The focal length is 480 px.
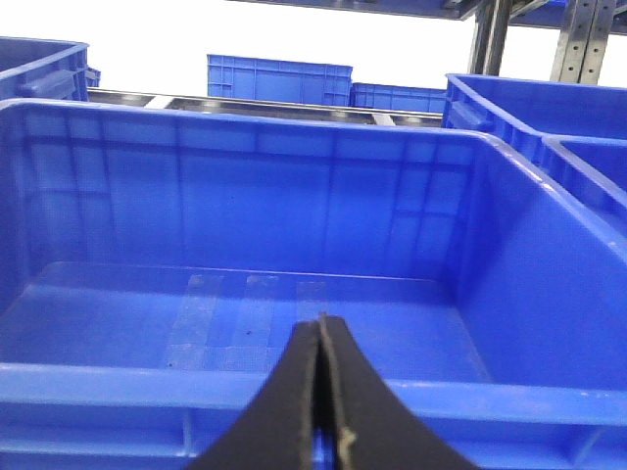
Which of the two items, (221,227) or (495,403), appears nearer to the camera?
(495,403)

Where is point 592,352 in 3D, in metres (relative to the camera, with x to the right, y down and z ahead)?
(0.156, 0.071, 0.270)

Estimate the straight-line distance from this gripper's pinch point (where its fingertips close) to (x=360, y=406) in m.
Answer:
0.041

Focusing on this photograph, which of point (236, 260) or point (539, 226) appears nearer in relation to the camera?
point (539, 226)

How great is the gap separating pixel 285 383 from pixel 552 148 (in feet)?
1.323

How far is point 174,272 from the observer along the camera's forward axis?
47.7 cm

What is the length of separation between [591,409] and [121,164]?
1.295ft

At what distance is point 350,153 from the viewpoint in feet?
1.429

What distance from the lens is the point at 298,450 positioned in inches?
2.56

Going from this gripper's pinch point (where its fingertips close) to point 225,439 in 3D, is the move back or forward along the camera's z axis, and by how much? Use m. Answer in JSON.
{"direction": "back", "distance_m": 0.047}

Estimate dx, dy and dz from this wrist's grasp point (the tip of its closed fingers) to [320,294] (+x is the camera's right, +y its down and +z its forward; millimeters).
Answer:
(7, 36, 351)

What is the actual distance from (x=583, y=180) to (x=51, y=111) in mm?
431

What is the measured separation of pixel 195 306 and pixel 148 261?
0.080 m

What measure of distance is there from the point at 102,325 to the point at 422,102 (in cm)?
161.9

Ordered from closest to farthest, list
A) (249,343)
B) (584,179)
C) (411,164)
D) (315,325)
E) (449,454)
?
1. (449,454)
2. (315,325)
3. (584,179)
4. (249,343)
5. (411,164)

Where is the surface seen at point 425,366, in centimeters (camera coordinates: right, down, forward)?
(9.4, 11.6, 39.4)

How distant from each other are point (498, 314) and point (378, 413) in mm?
340

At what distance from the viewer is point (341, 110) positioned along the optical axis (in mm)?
1122

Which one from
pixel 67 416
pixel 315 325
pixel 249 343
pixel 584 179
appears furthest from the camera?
pixel 249 343

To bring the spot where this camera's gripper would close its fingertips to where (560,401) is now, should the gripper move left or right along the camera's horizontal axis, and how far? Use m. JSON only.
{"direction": "right", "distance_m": 0.079}

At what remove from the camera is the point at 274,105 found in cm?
110.4

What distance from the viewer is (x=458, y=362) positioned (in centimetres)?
40.0

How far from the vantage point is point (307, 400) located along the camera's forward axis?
0.079 meters

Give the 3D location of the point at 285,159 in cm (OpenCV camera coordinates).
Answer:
(-2.2, -5.9, 43.6)

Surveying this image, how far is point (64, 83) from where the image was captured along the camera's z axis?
0.623 meters

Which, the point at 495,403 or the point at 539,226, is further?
the point at 539,226

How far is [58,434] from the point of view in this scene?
0.159 metres
